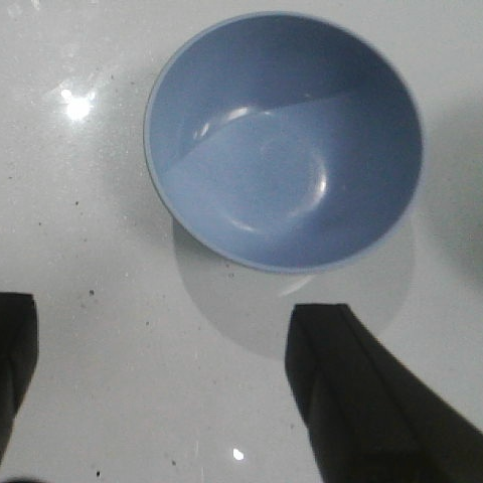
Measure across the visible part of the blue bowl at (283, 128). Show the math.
Actual size ≈ 13.2 cm
Edge pixels: (152, 92), (412, 192)
Apparent size = sqrt((412 - 152)^2 + (192 - 92)^2) = 279 px
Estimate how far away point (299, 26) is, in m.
0.262
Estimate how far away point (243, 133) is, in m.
0.295
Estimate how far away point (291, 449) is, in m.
0.250
